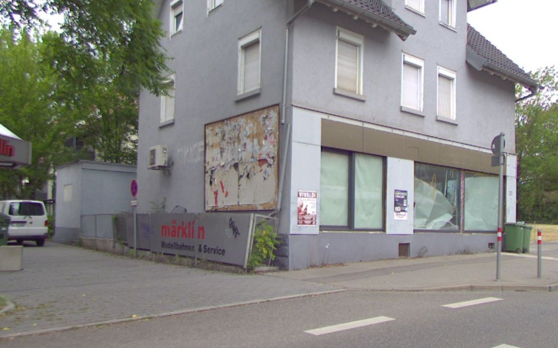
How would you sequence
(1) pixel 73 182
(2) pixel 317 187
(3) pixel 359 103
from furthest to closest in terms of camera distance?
(1) pixel 73 182
(3) pixel 359 103
(2) pixel 317 187

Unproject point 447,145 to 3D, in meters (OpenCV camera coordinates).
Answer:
(5.46, -0.90, 16.06)

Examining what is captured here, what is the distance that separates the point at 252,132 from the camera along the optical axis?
43.6 feet

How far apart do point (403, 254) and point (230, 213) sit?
546cm

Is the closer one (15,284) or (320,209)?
(15,284)

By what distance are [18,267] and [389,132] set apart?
10.6m

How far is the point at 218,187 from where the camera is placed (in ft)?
47.5

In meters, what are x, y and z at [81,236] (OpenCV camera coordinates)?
(-8.68, 2.67, 21.82)

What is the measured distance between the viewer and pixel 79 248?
20675 millimetres

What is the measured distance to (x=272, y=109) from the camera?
12.6 meters

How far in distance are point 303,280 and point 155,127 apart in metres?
10.4

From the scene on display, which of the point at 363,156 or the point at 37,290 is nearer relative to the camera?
the point at 37,290

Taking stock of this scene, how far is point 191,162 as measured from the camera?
15990 millimetres

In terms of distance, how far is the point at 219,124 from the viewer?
1456 cm

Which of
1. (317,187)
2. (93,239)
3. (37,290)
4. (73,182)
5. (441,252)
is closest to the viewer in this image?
(37,290)

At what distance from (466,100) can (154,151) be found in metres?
10.7

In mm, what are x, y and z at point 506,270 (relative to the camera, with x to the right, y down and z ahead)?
(5396, 2216, 11607)

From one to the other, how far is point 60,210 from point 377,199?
17.5 meters

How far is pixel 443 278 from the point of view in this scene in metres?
10.2

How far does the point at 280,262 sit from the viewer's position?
12.0 m

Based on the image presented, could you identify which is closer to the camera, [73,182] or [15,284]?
[15,284]

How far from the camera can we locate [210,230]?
1300cm

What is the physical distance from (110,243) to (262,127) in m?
9.29
